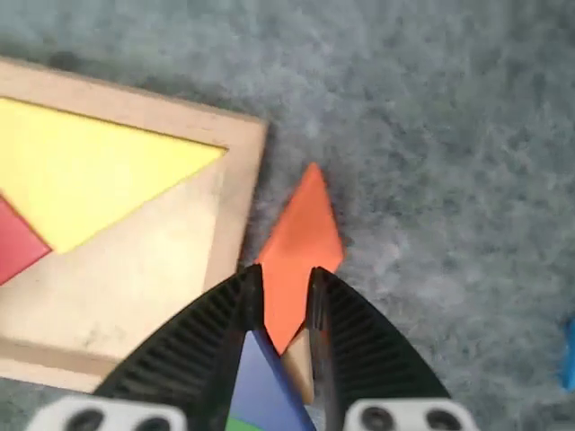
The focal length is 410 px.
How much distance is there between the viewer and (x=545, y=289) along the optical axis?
15.8cm

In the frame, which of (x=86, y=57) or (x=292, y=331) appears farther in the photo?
(x=292, y=331)

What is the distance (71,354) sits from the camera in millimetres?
169

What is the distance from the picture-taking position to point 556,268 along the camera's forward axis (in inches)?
6.08

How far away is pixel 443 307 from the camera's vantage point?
0.532ft

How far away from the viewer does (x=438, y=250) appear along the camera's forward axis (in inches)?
6.02

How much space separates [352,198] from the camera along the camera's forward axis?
0.146m

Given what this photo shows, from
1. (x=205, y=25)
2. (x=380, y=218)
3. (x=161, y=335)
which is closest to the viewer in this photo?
(x=161, y=335)

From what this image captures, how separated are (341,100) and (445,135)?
0.037 metres

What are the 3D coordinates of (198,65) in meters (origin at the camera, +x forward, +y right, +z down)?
(0.131, -0.027, -0.047)

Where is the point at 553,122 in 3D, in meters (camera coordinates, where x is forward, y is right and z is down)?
(0.134, 0.089, -0.029)

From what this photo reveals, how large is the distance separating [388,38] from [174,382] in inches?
4.43

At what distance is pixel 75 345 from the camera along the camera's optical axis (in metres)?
0.169

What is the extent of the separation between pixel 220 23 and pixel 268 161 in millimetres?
46

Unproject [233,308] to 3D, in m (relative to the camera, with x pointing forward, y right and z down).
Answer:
(0.107, -0.013, 0.026)

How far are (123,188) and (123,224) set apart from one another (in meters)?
0.016

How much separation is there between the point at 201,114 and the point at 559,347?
168mm

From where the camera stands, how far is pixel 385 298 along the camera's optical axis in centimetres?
16.1

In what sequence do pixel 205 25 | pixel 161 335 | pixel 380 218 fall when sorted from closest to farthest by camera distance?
pixel 161 335, pixel 205 25, pixel 380 218

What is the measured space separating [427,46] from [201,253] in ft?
0.338

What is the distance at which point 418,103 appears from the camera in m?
0.133

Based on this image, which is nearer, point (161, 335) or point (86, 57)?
point (161, 335)

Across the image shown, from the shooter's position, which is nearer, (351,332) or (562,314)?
(351,332)
